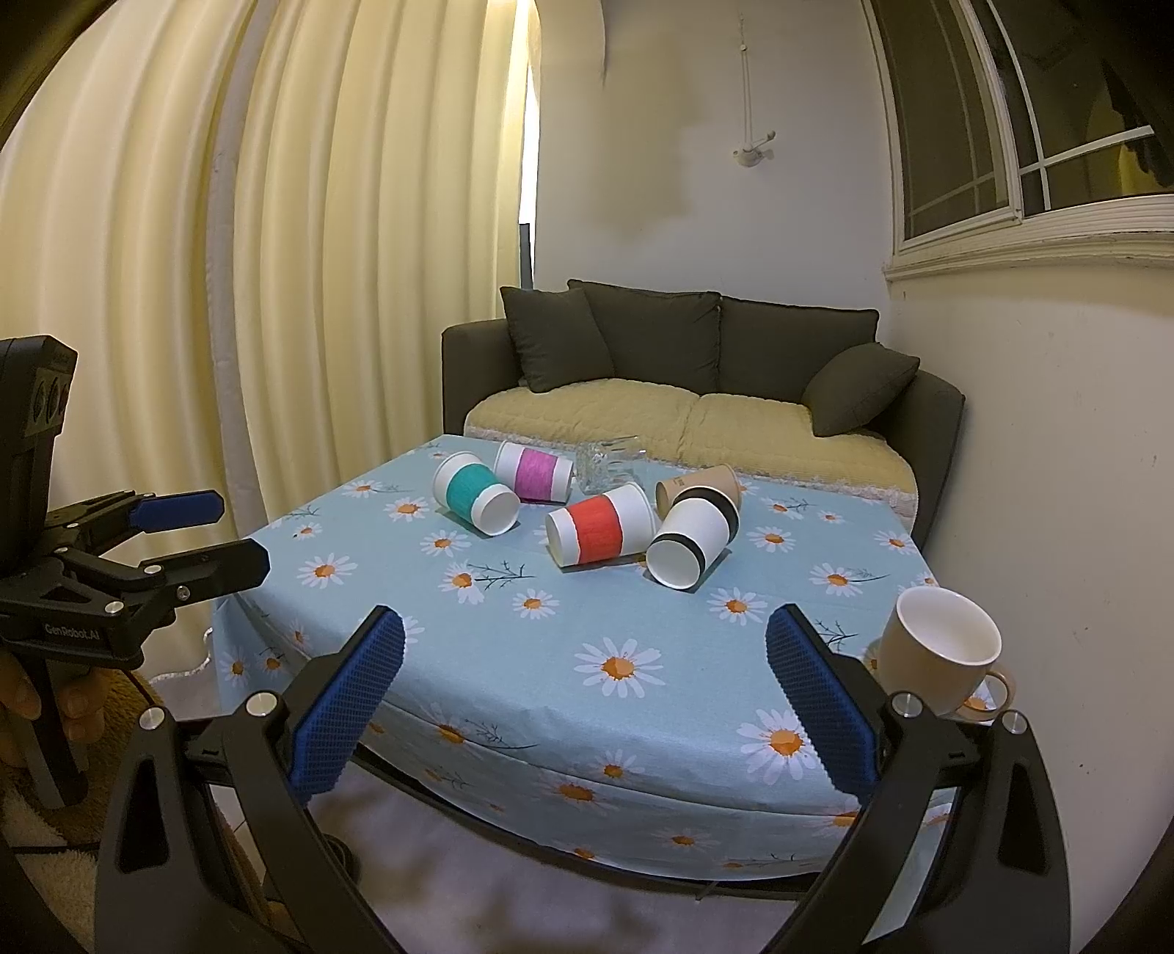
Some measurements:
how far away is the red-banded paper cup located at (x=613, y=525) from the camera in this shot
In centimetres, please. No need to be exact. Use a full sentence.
The red-banded paper cup located at (x=613, y=525) has a depth from the camera of 42 centimetres.
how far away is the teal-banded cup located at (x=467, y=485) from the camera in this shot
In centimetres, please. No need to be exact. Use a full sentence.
The teal-banded cup located at (x=467, y=485) has a depth from the camera of 48 centimetres.
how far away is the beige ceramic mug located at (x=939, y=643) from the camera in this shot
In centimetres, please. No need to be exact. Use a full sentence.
The beige ceramic mug located at (x=939, y=643) has a depth from the camera of 23 centimetres.
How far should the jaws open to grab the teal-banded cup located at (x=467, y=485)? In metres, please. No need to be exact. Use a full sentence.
Width-wise, the teal-banded cup located at (x=467, y=485) comes in at 0.06 metres.
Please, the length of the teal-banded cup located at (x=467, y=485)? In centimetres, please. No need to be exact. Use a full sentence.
Measured end to end, the teal-banded cup located at (x=467, y=485) is approximately 11 centimetres.
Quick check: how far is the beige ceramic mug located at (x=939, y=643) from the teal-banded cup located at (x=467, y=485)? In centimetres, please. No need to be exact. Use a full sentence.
Going straight from the beige ceramic mug located at (x=939, y=643) to the teal-banded cup located at (x=467, y=485) covers 47 centimetres.
